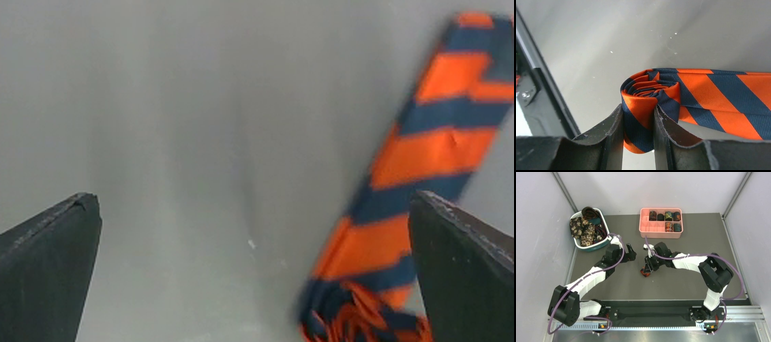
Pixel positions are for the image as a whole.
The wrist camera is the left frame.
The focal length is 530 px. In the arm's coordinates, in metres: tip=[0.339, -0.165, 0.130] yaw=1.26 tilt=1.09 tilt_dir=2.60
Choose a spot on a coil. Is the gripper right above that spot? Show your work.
Coil: at (364, 334)
Spot straight below the gripper: (158, 214)
Gap right in the image: about 0.092 m
Gap up in the image: about -0.055 m
Image right, in the arm's axes = (cos(yaw), sin(yaw)) = (cos(1.26), sin(1.26)) = (0.306, 0.952)
Image up, in the arm's axes = (-sin(yaw), cos(yaw)) = (-0.952, 0.306)
Move = gap right * image right + gap up * image up = 0.092 * (0.306, 0.952) + (-0.055) * (-0.952, 0.306) = (0.081, 0.071) m
New position = tip + move = (0.339, -0.165) + (0.081, 0.071) = (0.420, -0.094) m
Length of the move = sqrt(0.081^2 + 0.071^2) = 0.108 m
Lined up (within 0.02 m)? 0.108 >= 0.02, so no
